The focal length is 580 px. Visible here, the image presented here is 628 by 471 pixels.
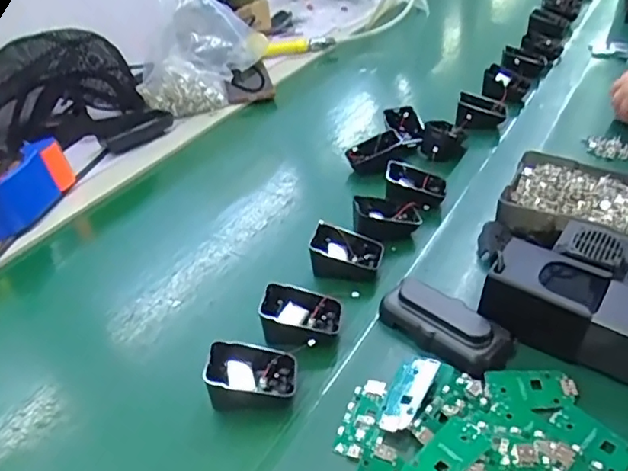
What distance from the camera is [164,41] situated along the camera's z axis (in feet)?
2.964

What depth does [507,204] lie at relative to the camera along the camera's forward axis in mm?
559

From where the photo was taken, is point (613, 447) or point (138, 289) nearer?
point (613, 447)

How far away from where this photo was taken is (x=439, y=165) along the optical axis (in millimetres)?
723

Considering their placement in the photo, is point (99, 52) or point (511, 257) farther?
point (99, 52)

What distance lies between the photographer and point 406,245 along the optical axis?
0.604m

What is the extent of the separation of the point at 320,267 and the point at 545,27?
82.0cm

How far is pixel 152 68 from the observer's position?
0.941 meters

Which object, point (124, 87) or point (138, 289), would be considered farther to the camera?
point (124, 87)

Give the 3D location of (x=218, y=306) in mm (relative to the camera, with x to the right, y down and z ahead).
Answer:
(-92, 68, 554)

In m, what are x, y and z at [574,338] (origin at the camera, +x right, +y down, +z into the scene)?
(0.211, 0.083, 0.472)

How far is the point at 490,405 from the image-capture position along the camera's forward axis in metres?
0.422

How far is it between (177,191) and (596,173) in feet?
1.826

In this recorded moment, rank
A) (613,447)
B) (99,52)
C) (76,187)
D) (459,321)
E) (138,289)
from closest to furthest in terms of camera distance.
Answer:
(613,447) → (459,321) → (138,289) → (76,187) → (99,52)

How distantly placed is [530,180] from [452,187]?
9.9 centimetres

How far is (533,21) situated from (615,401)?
90.2 cm

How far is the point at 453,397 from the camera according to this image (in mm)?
424

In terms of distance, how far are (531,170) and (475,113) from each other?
19.3cm

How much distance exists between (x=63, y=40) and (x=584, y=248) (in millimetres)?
765

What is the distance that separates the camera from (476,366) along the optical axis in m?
0.447

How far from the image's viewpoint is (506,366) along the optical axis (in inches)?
17.92

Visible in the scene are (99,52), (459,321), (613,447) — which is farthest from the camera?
(99,52)

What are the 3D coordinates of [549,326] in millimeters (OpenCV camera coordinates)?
(192, 74, 475)
